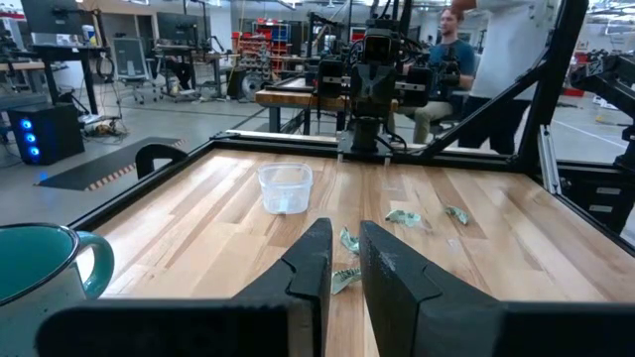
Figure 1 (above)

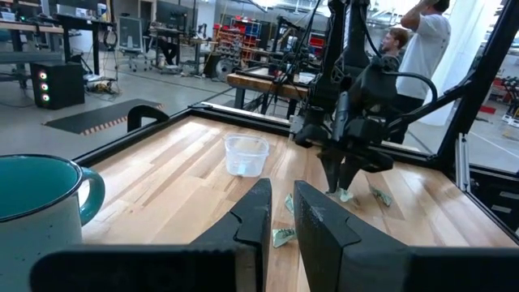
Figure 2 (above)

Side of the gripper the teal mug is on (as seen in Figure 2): left
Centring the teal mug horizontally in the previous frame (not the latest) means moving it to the right.
